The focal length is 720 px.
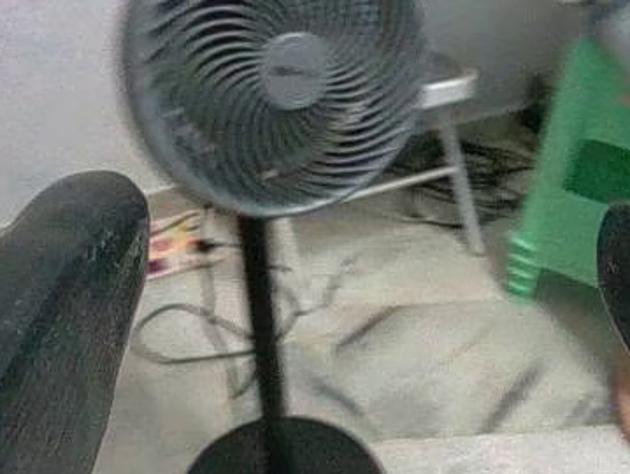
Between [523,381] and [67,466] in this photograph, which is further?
[523,381]

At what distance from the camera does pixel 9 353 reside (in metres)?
0.06

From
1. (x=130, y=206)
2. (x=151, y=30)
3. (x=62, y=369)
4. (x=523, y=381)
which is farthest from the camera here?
(x=523, y=381)

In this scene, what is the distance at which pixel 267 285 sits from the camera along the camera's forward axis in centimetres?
82.3

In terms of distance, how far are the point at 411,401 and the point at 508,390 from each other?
163 millimetres

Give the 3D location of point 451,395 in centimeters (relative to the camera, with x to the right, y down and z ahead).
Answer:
(22.5, 25.8, 119.6)

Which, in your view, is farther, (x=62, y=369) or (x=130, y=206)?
(x=130, y=206)

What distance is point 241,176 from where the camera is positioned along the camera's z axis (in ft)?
2.02

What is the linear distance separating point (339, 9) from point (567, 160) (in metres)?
0.73

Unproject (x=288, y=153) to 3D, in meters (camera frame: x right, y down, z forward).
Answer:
(-0.022, -0.074, 0.625)

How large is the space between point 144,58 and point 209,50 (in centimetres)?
5.3

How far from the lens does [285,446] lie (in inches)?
37.19

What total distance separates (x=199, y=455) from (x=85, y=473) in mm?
1042

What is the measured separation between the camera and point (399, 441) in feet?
3.68

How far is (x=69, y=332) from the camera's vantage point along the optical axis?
0.239ft

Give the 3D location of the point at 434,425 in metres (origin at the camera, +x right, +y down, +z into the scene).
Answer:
(0.188, 0.293, 1.146)

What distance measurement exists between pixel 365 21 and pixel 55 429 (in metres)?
0.58

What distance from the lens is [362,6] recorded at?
23.82 inches

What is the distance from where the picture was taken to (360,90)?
0.63 meters

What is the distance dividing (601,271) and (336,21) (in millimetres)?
530

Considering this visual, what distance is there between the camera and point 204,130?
1.947 ft

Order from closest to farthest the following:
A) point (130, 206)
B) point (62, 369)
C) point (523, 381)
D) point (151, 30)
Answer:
point (62, 369), point (130, 206), point (151, 30), point (523, 381)

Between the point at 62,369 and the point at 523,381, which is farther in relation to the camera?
the point at 523,381
